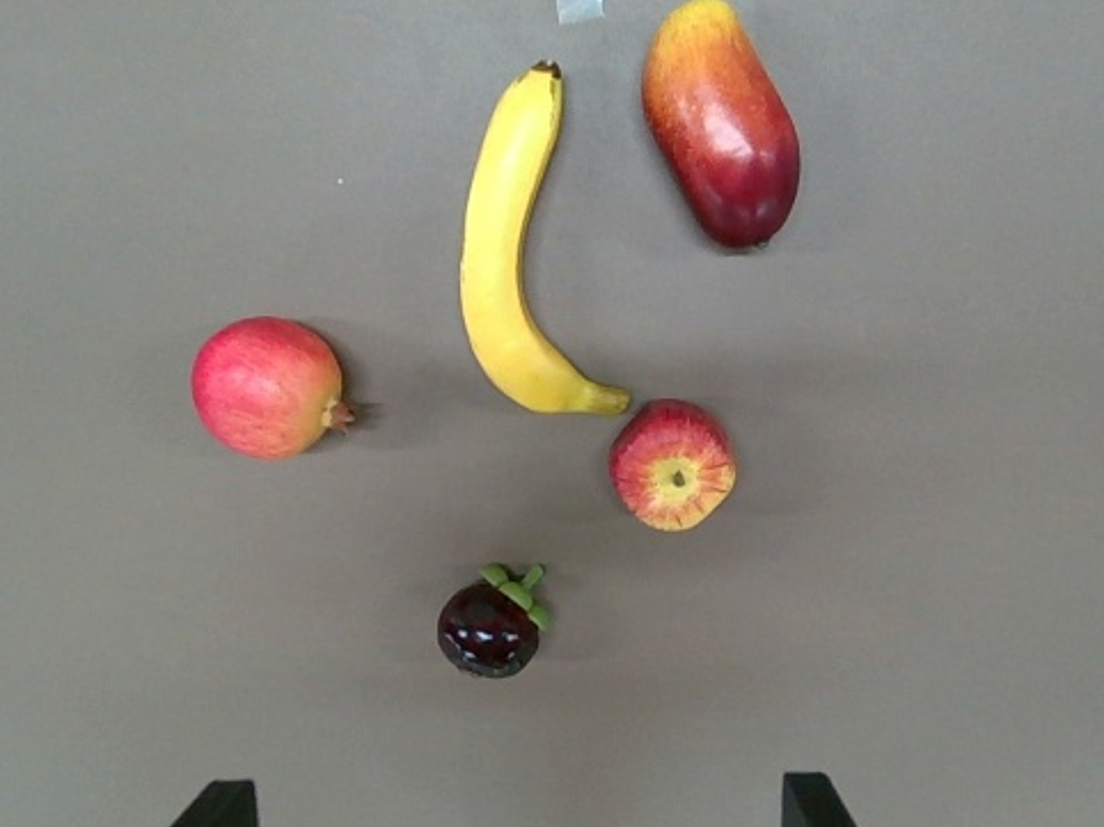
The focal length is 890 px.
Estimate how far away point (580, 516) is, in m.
0.549
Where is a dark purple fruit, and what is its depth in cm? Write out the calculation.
Position in the image: (491, 624)
Edges: (492, 564), (492, 676)
Span in pixels = 676 − 564 = 112 px
Physical span ≈ 6.7 cm
Depth = focal length × physical span / span in pixels = 890 × 6.7 / 112 = 53.2 cm
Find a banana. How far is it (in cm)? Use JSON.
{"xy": [516, 353], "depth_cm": 48.6}
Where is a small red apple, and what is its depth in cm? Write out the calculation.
Position in the image: (674, 473)
Edges: (628, 507), (716, 419)
Span in pixels = √((716 − 628)² + (507 − 419)²) = 124 px
Physical span ≈ 6.7 cm
Depth = focal length × physical span / span in pixels = 890 × 6.7 / 124 = 48.1 cm
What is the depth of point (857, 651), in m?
0.570
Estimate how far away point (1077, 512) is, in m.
0.534
